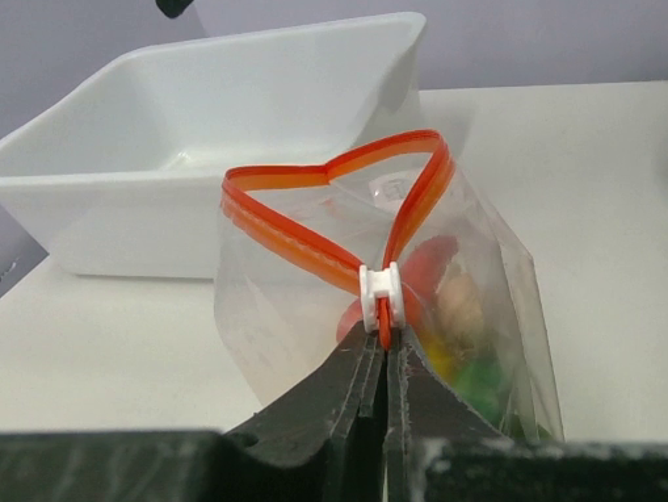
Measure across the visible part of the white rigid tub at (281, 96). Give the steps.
True span ≈ 43.3 cm
Edges: (47, 250), (380, 16)
Apparent span = sqrt((380 - 47)^2 + (250 - 16)^2) = 407 px
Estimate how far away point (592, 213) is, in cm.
53.5
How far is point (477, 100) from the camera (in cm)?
75.3
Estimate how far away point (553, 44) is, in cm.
76.6
